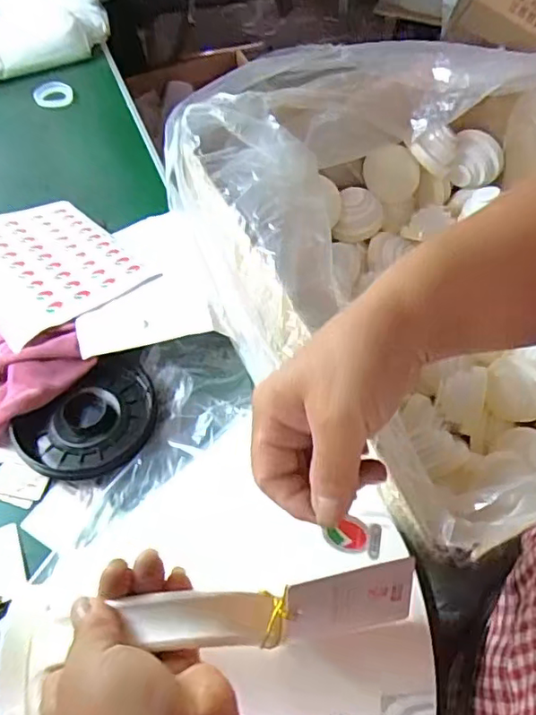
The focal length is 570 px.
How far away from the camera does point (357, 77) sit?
29.74 inches

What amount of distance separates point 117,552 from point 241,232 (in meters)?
0.330

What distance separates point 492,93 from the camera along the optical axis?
746 millimetres

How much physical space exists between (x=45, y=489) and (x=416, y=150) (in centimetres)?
65.9

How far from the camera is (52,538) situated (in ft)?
1.735

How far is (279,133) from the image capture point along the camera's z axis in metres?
0.685

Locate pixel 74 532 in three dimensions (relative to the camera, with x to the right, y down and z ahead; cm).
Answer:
(-17.9, 16.2, 52.9)

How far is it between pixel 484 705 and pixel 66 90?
39.64 inches

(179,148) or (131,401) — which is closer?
(131,401)

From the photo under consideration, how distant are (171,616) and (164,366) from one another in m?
0.373

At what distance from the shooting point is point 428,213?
2.888 ft

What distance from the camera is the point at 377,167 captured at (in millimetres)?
865

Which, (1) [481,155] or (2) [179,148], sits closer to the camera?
(2) [179,148]

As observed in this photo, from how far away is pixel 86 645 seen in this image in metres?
0.245

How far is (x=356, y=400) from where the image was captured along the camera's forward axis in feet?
0.826

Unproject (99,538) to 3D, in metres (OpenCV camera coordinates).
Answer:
(-0.151, 0.163, 0.515)

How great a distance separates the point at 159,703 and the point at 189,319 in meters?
0.450

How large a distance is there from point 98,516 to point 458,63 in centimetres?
71.7

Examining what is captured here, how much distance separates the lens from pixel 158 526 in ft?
1.725

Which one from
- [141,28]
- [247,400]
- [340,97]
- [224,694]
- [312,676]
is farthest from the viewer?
[141,28]

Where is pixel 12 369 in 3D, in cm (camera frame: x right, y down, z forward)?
(-25.9, 1.2, 58.2)

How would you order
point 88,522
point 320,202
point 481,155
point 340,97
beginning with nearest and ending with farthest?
point 88,522 < point 320,202 < point 340,97 < point 481,155

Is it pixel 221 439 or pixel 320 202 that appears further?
pixel 320 202
